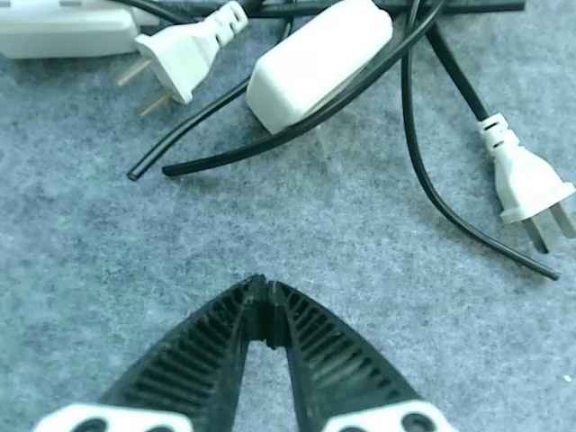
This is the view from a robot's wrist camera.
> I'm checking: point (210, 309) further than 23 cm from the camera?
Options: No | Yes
No
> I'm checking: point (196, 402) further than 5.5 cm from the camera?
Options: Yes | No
Yes
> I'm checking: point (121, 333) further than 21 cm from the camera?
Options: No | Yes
No
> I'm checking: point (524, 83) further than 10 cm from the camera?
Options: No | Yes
Yes
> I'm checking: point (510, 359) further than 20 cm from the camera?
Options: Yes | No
No
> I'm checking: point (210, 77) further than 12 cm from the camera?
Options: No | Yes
Yes
